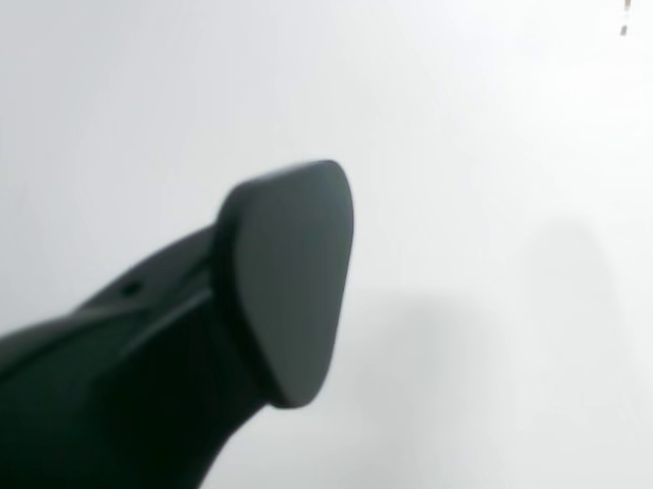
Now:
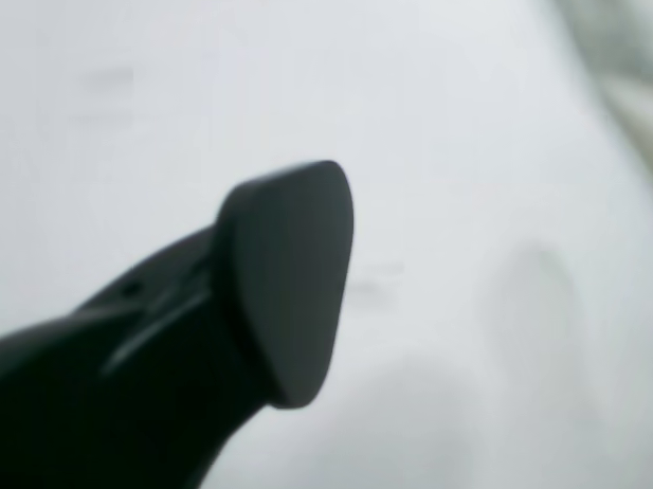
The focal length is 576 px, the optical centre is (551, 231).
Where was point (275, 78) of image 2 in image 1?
out of view
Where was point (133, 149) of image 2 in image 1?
out of view
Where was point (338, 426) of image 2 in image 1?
out of view
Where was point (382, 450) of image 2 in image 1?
out of view
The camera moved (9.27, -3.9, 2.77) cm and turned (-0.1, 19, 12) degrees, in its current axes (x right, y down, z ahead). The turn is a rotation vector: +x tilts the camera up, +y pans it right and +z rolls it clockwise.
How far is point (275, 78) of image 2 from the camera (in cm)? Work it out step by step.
In image 1: out of view, so can't triangulate
Estimated depth ≈ 19.9 cm
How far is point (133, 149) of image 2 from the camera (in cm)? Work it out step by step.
In image 1: out of view, so can't triangulate
Estimated depth ≈ 18.7 cm
